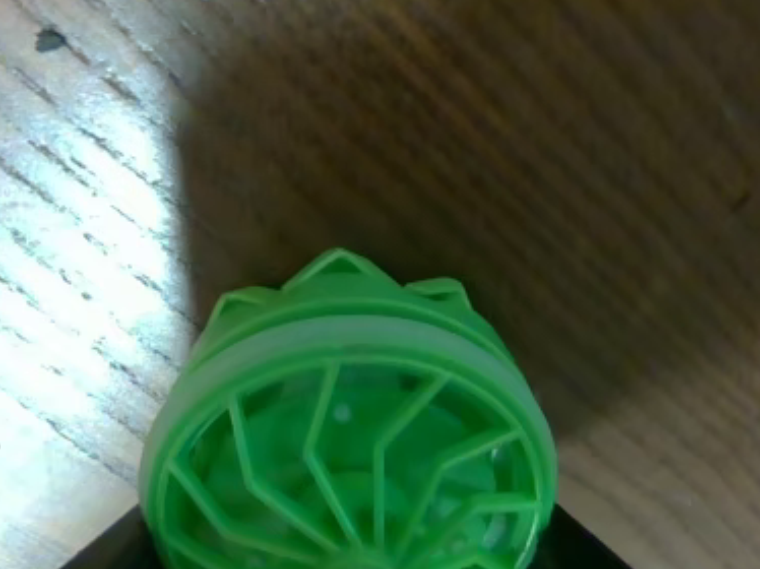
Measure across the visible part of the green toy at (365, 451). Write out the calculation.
True size ≈ 4.9 cm
Edge pixels: (155, 539), (527, 384)
Size in the image = sqrt((527 - 155)^2 + (539 - 384)^2) = 403 px
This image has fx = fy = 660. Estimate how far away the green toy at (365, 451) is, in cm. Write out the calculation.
Depth = focal length * true size / size in the image = 660 * 4.9 / 403 = 8.0 cm
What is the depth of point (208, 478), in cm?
8.1
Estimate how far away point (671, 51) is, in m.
0.08
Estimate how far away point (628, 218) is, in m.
0.09
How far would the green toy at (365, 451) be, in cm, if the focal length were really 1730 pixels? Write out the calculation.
Depth = focal length * true size / size in the image = 1730 * 4.9 / 403 = 21.0 cm
